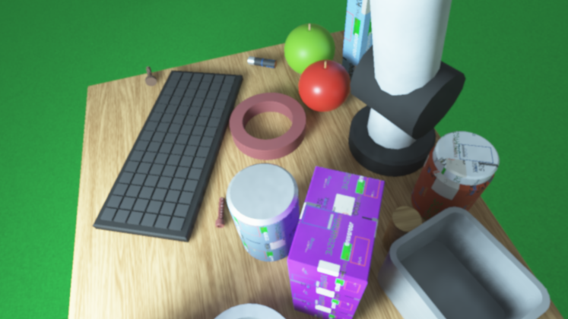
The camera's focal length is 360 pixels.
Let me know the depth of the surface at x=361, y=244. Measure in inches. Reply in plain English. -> Estimated at 10.9 inches.
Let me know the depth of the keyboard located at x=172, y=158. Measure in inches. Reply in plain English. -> Estimated at 20.3 inches.
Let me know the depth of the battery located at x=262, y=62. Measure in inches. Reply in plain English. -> Estimated at 24.9 inches.
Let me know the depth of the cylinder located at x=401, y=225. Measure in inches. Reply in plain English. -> Estimated at 15.1 inches.
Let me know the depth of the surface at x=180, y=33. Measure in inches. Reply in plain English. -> Estimated at 81.6 inches.
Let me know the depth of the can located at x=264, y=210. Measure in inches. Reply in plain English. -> Estimated at 14.0 inches.
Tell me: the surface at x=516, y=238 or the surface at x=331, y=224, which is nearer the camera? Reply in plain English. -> The surface at x=331, y=224, I think.
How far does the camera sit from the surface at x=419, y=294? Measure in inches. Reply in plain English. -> Estimated at 13.1 inches.
